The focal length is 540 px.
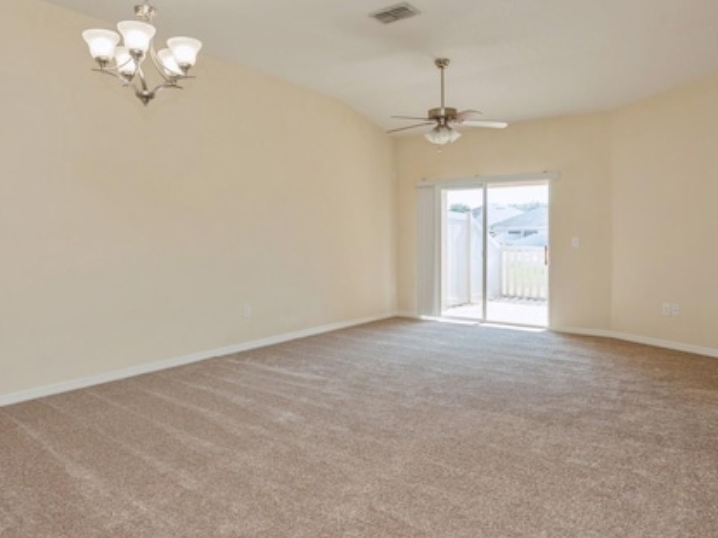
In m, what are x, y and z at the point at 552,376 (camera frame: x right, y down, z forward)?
(1.66, 0.91, 4.84)

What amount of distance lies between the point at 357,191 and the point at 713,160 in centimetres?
405

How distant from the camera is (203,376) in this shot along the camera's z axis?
186 inches

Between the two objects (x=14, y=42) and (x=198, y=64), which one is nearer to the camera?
(x=14, y=42)

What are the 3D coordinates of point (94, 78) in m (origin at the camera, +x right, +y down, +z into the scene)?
(-2.19, -1.57, 4.31)

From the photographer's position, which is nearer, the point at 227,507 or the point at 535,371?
the point at 227,507

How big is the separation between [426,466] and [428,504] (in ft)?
1.37

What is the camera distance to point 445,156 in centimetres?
785

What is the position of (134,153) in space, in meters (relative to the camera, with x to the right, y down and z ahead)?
(-1.99, -1.03, 4.66)

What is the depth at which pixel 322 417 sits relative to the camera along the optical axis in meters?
3.71

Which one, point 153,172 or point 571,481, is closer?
point 571,481

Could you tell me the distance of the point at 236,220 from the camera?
5.65m

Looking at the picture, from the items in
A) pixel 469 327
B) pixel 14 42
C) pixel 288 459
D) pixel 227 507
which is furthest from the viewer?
pixel 469 327

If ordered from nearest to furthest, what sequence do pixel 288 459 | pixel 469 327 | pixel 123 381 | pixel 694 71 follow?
1. pixel 288 459
2. pixel 123 381
3. pixel 694 71
4. pixel 469 327

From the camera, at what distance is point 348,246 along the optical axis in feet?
24.0

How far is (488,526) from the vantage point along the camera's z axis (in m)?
2.36

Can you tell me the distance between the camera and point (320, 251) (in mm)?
6822

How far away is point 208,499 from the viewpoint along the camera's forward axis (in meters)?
2.56

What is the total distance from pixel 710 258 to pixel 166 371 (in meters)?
5.39

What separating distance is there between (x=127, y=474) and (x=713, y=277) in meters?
5.58

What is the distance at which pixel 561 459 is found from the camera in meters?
3.06

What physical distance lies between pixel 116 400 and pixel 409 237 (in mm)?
5177

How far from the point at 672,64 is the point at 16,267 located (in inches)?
236
